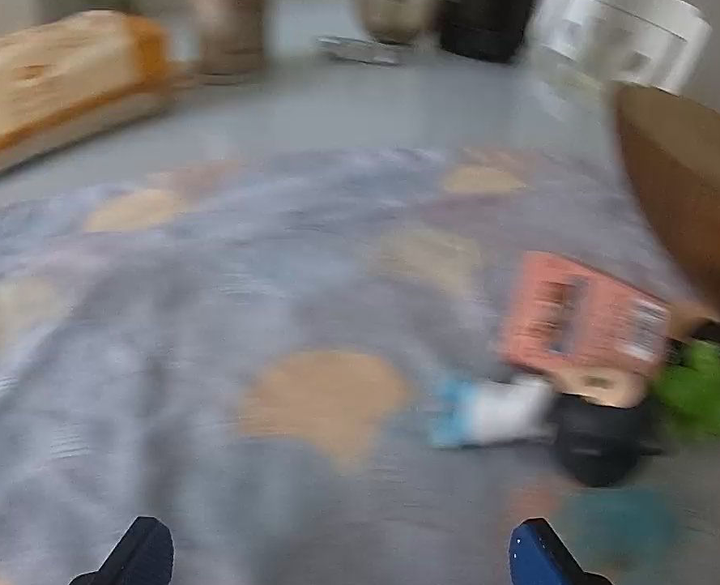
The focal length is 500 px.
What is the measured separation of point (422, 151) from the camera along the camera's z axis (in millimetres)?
302

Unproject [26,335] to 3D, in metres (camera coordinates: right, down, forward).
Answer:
(-0.132, 0.011, 0.166)

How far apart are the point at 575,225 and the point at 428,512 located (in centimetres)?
19.2

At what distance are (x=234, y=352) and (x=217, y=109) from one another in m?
0.244

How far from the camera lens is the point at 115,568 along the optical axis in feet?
0.250

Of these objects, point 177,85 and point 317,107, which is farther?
point 177,85

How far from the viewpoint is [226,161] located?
276 millimetres

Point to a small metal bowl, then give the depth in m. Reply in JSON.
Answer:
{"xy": [395, 7], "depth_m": 0.496}

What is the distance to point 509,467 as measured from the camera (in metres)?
0.145

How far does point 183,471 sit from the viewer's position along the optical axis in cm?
13.3

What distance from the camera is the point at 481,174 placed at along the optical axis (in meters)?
0.288

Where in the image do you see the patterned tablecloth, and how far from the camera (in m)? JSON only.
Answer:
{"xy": [100, 376], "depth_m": 0.155}

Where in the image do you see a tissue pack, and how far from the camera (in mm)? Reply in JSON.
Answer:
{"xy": [43, 92], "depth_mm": 268}

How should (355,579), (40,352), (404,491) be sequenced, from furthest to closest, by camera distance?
(40,352) → (404,491) → (355,579)

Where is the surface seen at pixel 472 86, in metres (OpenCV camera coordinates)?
(0.107, -0.202, 0.444)

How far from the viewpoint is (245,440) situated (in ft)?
0.471

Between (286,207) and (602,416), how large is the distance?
17.2 cm

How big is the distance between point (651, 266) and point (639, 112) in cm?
12.0

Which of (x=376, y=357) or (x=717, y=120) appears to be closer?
(x=376, y=357)

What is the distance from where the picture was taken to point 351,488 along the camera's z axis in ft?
0.444
